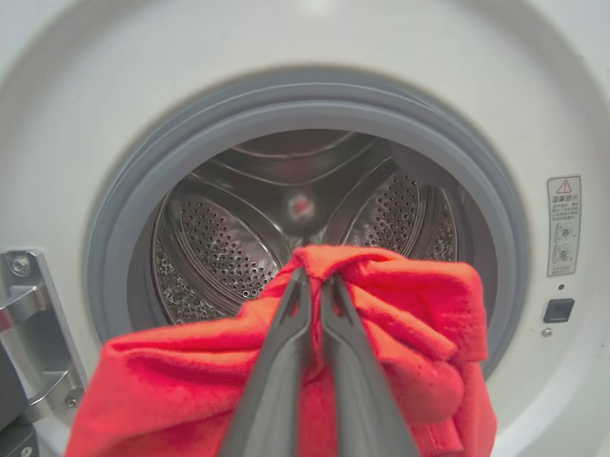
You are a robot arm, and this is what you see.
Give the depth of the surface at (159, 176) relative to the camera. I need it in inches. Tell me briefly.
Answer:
Relative to the camera, the surface at (159, 176) sits at a depth of 6.5 in.
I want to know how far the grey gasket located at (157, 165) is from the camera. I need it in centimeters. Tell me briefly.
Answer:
The range from the camera to the grey gasket located at (157, 165) is 16.3 cm.
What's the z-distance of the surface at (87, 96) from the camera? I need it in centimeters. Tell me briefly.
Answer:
The z-distance from the camera to the surface at (87, 96) is 15.4 cm.
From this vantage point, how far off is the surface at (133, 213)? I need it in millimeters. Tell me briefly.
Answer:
Measured from the camera, the surface at (133, 213) is 172 mm away.
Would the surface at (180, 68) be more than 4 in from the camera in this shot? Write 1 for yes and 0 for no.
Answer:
1
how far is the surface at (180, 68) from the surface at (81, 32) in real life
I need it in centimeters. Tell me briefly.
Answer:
The surface at (81, 32) and the surface at (180, 68) sit about 4.5 cm from each other.
